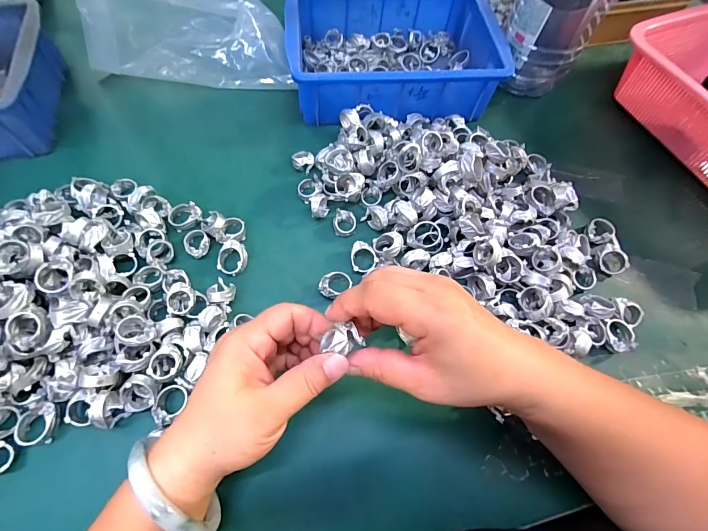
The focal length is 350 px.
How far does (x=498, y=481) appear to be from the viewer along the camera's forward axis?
0.28 meters

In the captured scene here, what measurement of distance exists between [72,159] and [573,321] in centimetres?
54.6

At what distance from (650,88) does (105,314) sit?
60.1 cm

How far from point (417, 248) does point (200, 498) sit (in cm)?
24.8

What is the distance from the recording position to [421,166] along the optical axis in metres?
0.36

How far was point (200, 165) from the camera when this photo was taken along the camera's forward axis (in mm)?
391

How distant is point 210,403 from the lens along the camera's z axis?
19.4cm

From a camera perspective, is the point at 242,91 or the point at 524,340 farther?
the point at 242,91

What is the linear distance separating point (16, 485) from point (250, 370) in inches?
8.24

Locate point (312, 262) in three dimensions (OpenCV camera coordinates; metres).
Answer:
(-0.042, -0.003, 0.342)

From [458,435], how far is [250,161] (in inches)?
13.40

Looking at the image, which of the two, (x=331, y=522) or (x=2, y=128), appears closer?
(x=331, y=522)

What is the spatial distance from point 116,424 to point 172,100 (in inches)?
14.60

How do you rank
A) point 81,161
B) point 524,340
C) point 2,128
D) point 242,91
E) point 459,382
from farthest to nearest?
point 242,91, point 81,161, point 2,128, point 524,340, point 459,382

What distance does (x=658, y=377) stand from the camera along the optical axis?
322 millimetres

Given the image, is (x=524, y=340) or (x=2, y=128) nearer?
(x=524, y=340)

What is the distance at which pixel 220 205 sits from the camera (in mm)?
360

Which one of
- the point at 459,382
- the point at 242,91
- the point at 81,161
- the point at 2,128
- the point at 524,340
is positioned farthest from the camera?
the point at 242,91

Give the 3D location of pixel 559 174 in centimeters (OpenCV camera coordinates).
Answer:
(23.3, -10.5, 41.0)

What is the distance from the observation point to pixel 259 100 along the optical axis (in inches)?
17.07

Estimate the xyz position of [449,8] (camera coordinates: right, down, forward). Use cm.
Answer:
(12.5, -34.3, 46.5)

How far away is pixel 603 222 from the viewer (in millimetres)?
369

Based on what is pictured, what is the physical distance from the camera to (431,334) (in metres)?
0.19
